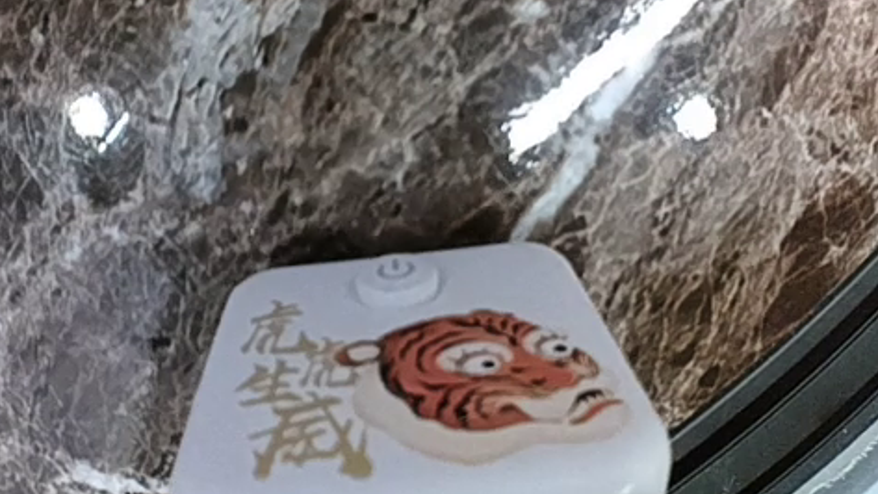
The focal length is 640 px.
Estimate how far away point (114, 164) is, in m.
0.102
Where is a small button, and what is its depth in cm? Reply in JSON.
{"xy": [392, 279], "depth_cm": 9.3}
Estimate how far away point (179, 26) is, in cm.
9.7
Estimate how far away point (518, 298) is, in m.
0.088
